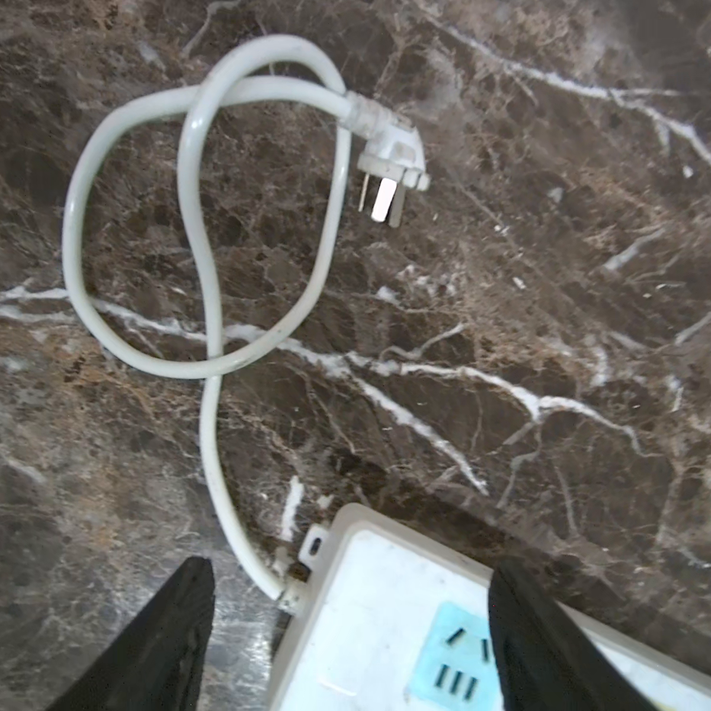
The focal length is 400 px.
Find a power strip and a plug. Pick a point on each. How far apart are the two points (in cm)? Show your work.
Power strip: at (383, 645), depth ~ 14.9 cm
Plug: at (391, 161), depth ~ 16.5 cm
Difference in the image plane ~ 17.6 cm
Depth difference = 16.5 - 14.9 = 1.6 cm
Straight-line distance = sqrt(difference in the image plane**2 + depth difference**2) = sqrt(17.6**2 + 1.6**2) = 17.7 cm
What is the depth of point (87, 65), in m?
0.179
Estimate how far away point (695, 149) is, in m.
0.223
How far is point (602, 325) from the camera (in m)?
0.205
